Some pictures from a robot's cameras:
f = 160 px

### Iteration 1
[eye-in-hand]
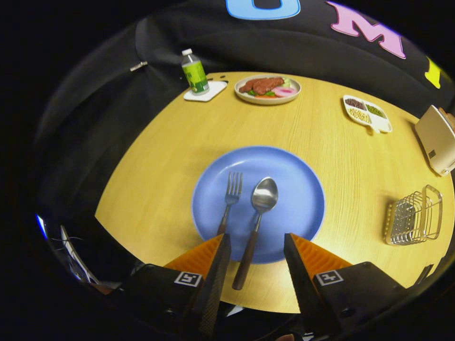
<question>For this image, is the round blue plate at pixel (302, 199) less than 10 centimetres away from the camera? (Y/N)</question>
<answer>N</answer>
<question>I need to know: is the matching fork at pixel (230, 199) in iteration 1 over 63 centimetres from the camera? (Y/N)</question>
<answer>N</answer>

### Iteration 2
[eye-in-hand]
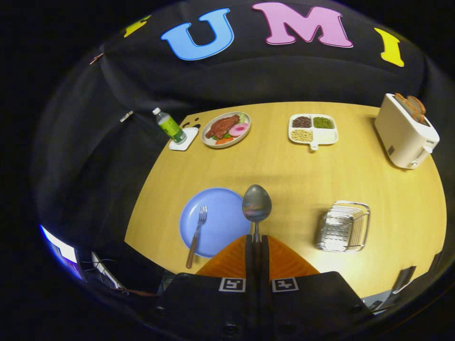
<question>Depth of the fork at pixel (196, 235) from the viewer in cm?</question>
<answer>approximately 36.3 centimetres</answer>
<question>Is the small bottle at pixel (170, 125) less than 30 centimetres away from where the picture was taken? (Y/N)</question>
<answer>N</answer>

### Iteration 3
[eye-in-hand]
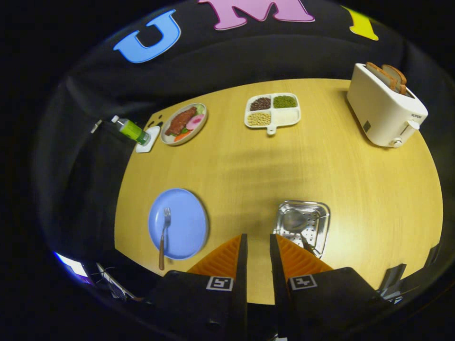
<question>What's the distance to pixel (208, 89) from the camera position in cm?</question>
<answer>approximately 62.9 centimetres</answer>

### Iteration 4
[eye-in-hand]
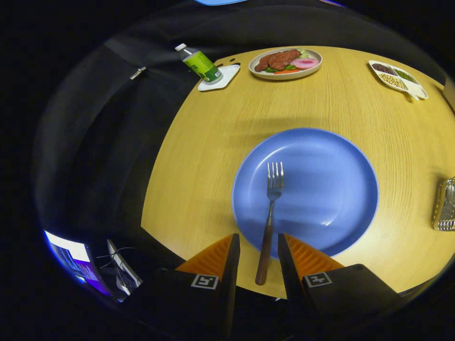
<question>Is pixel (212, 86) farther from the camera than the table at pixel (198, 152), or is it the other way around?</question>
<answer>pixel (212, 86)</answer>

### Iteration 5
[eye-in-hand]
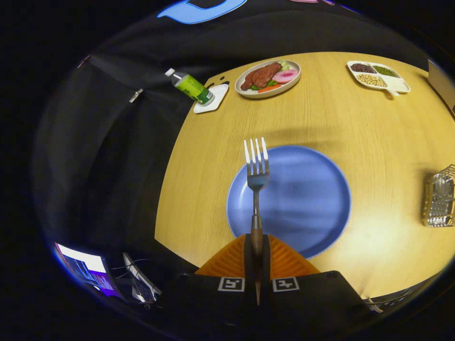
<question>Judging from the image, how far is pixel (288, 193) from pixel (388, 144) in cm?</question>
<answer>approximately 21.5 centimetres</answer>
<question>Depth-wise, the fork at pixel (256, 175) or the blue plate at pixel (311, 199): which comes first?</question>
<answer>the fork</answer>
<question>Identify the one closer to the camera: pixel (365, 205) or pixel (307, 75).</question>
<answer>pixel (365, 205)</answer>
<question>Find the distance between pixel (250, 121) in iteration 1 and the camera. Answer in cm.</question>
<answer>approximately 35.8 centimetres</answer>
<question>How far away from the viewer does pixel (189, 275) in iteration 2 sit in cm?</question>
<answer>approximately 6.8 centimetres</answer>
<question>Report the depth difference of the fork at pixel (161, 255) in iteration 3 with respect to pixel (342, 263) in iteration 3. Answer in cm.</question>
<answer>approximately 12.8 centimetres</answer>
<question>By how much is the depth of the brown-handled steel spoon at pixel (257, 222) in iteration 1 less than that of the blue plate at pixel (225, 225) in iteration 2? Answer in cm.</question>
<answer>14.8 centimetres</answer>
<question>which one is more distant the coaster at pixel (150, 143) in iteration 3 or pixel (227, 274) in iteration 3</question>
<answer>the coaster at pixel (150, 143) in iteration 3</answer>
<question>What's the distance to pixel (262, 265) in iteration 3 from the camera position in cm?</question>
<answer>approximately 25.3 centimetres</answer>
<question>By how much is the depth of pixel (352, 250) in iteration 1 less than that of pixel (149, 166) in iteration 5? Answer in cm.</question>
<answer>62.6 centimetres</answer>
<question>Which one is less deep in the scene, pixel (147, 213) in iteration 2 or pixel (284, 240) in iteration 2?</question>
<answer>pixel (284, 240) in iteration 2</answer>
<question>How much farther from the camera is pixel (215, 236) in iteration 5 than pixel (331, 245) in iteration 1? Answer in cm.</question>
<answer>13.8 centimetres</answer>
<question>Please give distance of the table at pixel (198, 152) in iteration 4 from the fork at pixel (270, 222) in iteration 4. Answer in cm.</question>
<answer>approximately 24.6 centimetres</answer>
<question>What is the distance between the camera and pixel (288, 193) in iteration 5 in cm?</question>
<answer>approximately 24.0 centimetres</answer>
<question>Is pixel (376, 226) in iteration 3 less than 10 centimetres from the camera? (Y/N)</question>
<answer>N</answer>
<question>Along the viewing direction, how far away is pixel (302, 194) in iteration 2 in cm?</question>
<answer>approximately 34.0 centimetres</answer>
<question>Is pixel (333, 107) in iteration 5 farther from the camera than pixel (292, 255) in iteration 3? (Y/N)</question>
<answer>Y</answer>
